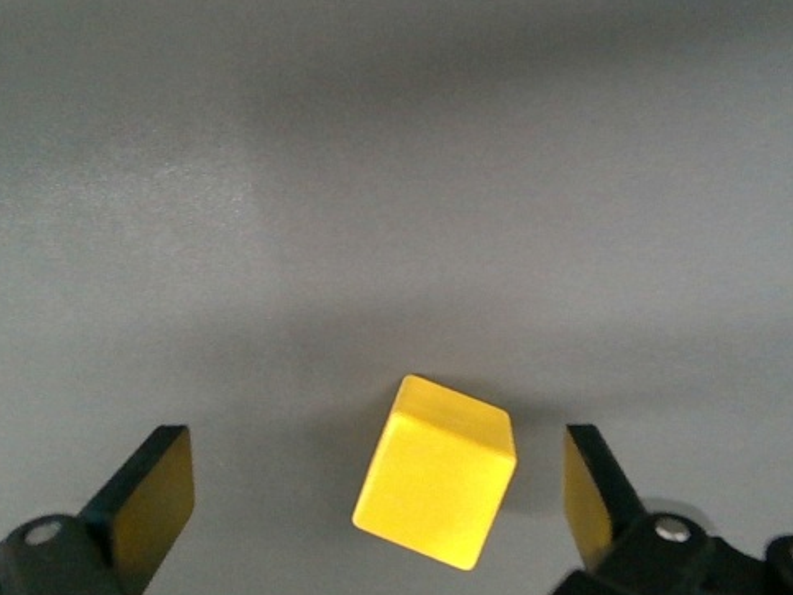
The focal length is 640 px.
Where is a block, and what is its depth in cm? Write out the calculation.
Pixel: (437, 470)
Edges: (410, 548), (469, 398)
Apparent size = sqrt((469 - 410)^2 + (548 - 398)^2) = 161 px
Physical size: about 6.3 cm
Distance = focal length * physical size / apparent size = 640 * 6.3 / 161 = 25.0 cm
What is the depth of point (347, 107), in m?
0.283
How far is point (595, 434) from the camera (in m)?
0.142
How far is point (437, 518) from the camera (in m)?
0.234
